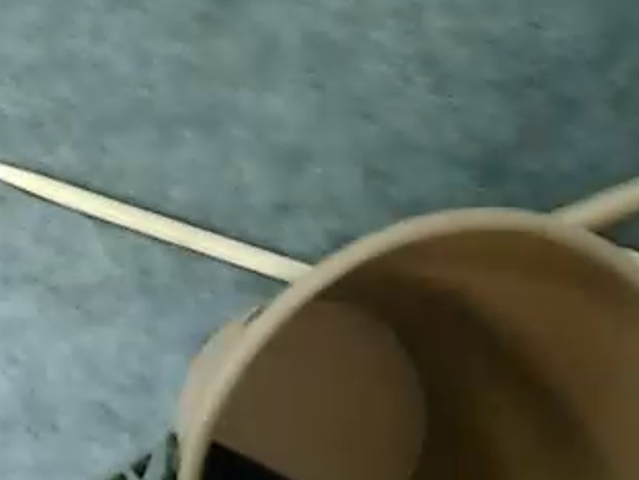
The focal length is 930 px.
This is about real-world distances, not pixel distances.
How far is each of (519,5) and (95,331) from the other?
12.2 cm

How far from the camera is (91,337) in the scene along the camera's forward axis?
0.216m

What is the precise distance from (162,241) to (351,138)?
0.050 m

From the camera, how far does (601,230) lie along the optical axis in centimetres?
21.7

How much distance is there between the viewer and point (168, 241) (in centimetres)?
21.7

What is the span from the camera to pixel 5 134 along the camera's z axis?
220 millimetres

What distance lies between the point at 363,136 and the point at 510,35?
0.130 feet

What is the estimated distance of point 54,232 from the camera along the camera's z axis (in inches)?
8.55

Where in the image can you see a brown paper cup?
[502, 448]

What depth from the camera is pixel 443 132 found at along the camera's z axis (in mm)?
221

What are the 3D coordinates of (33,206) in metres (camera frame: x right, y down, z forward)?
(-0.067, -0.008, 0.218)

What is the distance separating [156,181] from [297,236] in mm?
36

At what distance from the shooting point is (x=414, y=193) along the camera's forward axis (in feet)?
0.723

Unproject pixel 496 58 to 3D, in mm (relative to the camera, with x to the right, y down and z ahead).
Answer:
(40, -41, 222)

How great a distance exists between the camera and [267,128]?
0.221m
